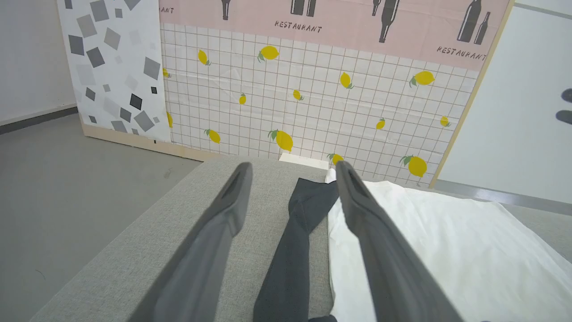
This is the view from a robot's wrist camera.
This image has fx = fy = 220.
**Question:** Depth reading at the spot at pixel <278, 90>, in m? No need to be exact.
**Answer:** About 0.93 metres.

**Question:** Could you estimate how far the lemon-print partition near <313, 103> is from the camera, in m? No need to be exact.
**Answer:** About 0.93 metres.

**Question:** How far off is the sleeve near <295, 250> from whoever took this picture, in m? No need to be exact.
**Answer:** About 0.27 metres.

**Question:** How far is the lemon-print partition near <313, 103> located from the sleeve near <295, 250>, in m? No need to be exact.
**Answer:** About 0.74 metres.

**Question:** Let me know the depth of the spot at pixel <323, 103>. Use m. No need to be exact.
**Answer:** About 0.92 metres.

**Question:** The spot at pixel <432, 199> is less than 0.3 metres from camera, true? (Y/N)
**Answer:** N.

